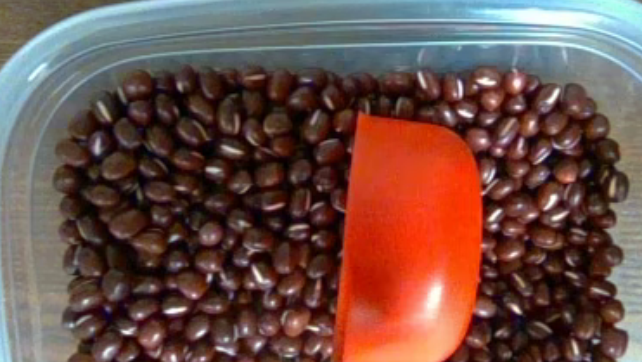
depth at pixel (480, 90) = 132 millimeters
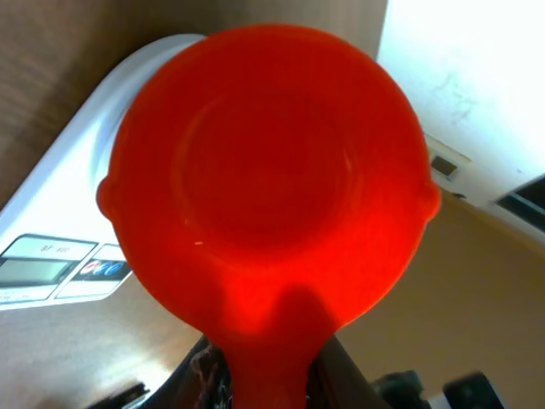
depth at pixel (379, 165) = 85 millimeters
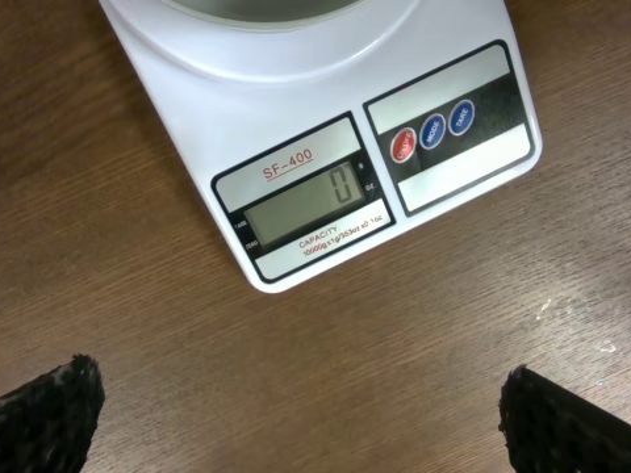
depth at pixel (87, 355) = 210 millimeters
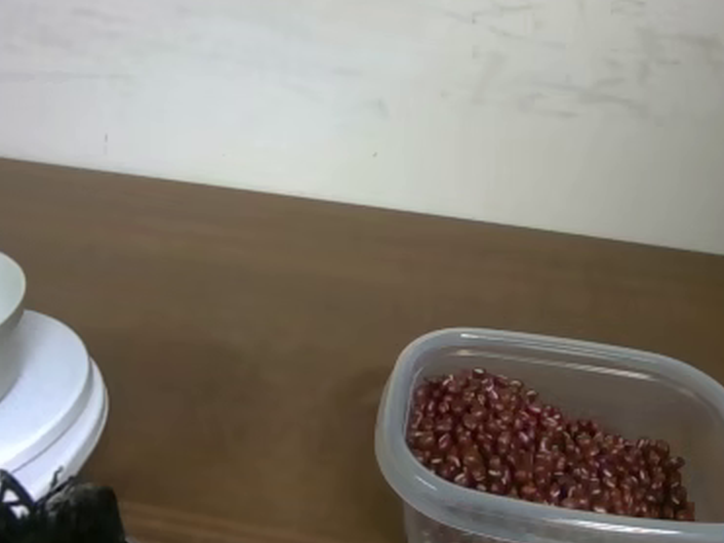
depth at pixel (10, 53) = 623 millimeters
